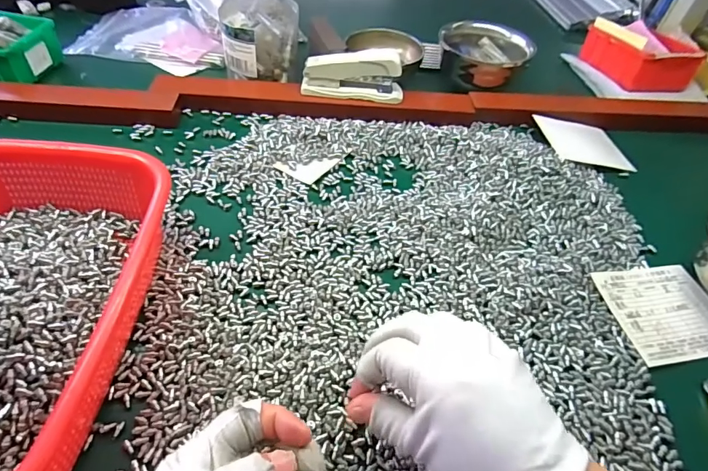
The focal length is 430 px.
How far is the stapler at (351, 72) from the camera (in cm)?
51.8
